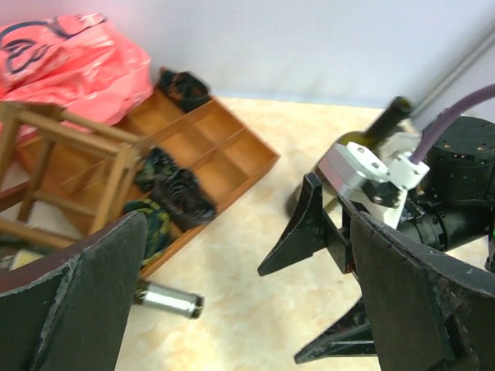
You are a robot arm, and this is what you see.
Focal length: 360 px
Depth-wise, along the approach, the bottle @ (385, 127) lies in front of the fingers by twenty-eight centimetres.
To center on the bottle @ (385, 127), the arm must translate right.
